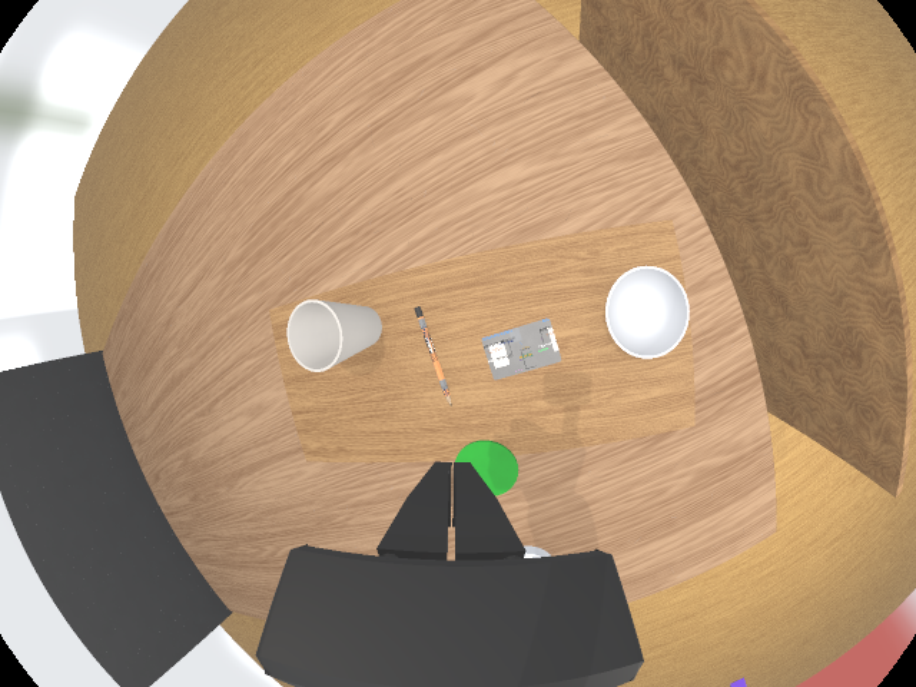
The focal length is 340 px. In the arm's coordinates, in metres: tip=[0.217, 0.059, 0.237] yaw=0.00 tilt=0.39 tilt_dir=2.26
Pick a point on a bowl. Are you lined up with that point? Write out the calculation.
Bowl: at (647, 312)
Where the gripper would land: (512, 357)
Offset right in the image ≈ 0.161 m
Offset up in the image ≈ 0.062 m
Image right, in the arm's axes = (cos(yaw), sin(yaw)) = (cos(0.00), sin(0.00)) = (1.000, 0.000)
Image up, in the arm's axes = (-sin(yaw), cos(yaw)) = (0.000, 1.000)
Move = offset right × image right + offset up × image up = 0.161 × (1.000, 0.000) + 0.062 × (0.000, 1.000) = (0.161, 0.062) m
New position = tip + move = (0.217, 0.059) + (0.161, 0.062) = (0.378, 0.121) m
Length of the move = √(0.161² + 0.062²) = 0.173 m
Lined up (within 0.02 m)? 0.173 ≥ 0.02, so no
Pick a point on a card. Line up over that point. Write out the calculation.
Card: at (521, 349)
Where the gripper would land: (512, 357)
Offset right in the image ≈ 0.011 m
Offset up in the image ≈ 0.010 m
Image right, in the arm's axes = (cos(yaw), sin(yaw)) = (cos(0.00), sin(0.00)) = (1.000, 0.000)
Image up, in the arm's axes = (-sin(yaw), cos(yaw)) = (0.000, 1.000)
Move = offset right × image right + offset up × image up = 0.011 × (1.000, 0.000) + 0.010 × (0.000, 1.000) = (0.011, 0.010) m
New position = tip + move = (0.217, 0.059) + (0.011, 0.010) = (0.228, 0.069) m
Length of the move = √(0.011² + 0.010²) = 0.015 m
Lined up to begin with (within 0.02 m)? 0.015 < 0.02, so yes
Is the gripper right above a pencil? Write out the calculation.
Pencil: at (432, 354)
Where the gripper would land: (512, 357)
Offset right in the image ≈ -0.097 m
Offset up in the image ≈ -0.001 m
Image right, in the arm's axes = (cos(yaw), sin(yaw)) = (cos(0.00), sin(0.00)) = (1.000, 0.000)
Image up, in the arm's axes = (-sin(yaw), cos(yaw)) = (0.000, 1.000)
Move = offset right × image right + offset up × image up = -0.097 × (1.000, 0.000) + (-0.001) × (0.000, 1.000) = (-0.097, -0.001) m
New position = tip + move = (0.217, 0.059) + (-0.097, -0.001) = (0.120, 0.058) m
Length of the move = √((-0.097)² + (-0.001)²) = 0.097 m
Lined up (within 0.02 m)? 0.097 ≥ 0.02, so no
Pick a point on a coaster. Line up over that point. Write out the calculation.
Coaster: at (491, 464)
Where the gripper would land: (512, 357)
Offset right in the image ≈ -0.018 m
Offset up in the image ≈ -0.144 m
Image right, in the arm's axes = (cos(yaw), sin(yaw)) = (cos(0.00), sin(0.00)) = (1.000, 0.000)
Image up, in the arm's axes = (-sin(yaw), cos(yaw)) = (0.000, 1.000)
Move = offset right × image right + offset up × image up = -0.018 × (1.000, 0.000) + (-0.144) × (0.000, 1.000) = (-0.018, -0.144) m
New position = tip + move = (0.217, 0.059) + (-0.018, -0.144) = (0.199, -0.085) m
Length of the move = √((-0.018)² + (-0.144)²) = 0.145 m
Lined up to begin with (within 0.02 m)? 0.145 ≥ 0.02, so no
